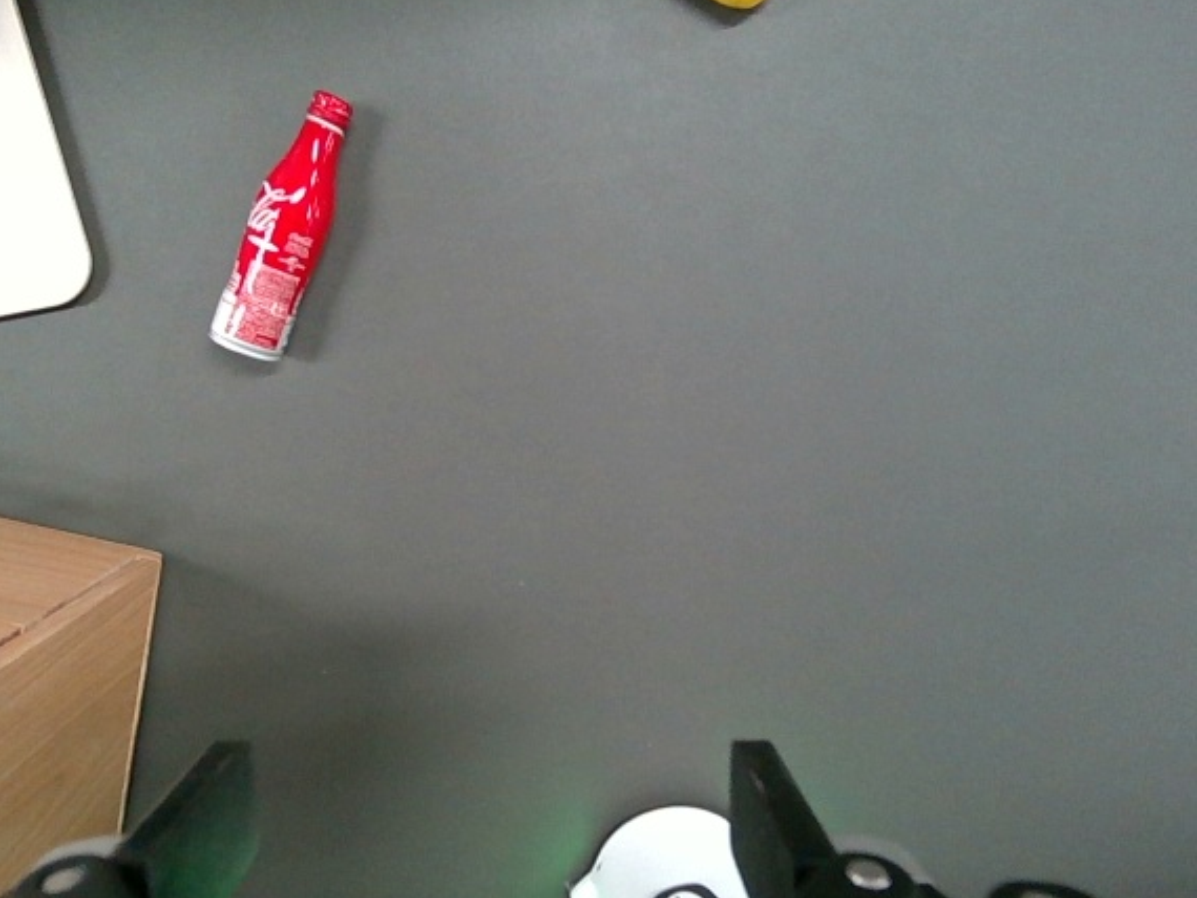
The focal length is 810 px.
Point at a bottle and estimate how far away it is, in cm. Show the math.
Position in the image: (288, 221)
Opposite edges: (242, 354), (334, 95)
Size in pixels = √((334 − 242)² + (354 − 95)²) = 275 px
Real size ≈ 19.1 cm
Depth = focal length × real size / size in pixels = 810 × 19.1 / 275 = 56.3 cm
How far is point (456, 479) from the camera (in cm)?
63.8
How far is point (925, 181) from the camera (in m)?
0.609
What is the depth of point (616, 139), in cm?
59.5
